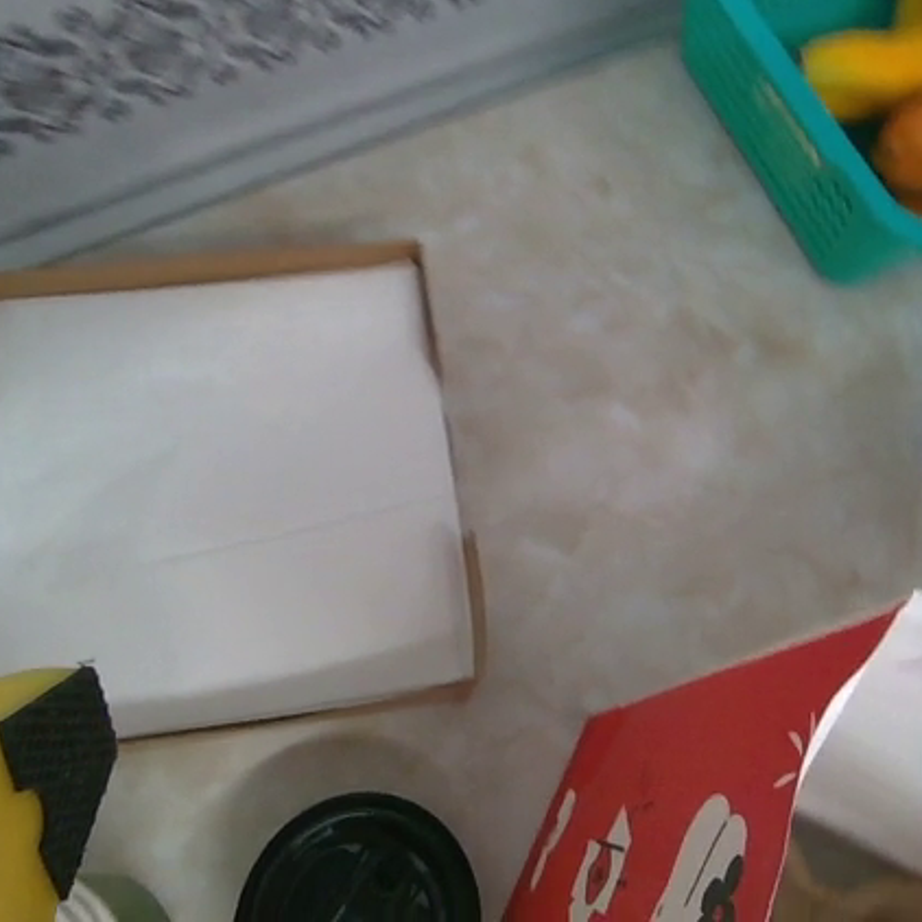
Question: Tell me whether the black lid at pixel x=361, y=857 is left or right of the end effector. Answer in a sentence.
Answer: Measured against the claw, the black lid at pixel x=361, y=857 lies left.

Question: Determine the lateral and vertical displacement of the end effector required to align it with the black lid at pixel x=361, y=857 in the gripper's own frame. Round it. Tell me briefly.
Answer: Go 2 in left and 9 in down.

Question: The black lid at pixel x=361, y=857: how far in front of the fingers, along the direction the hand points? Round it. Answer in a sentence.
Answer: The along-axis distance from the fingertips to the black lid at pixel x=361, y=857 works out to 6 in.

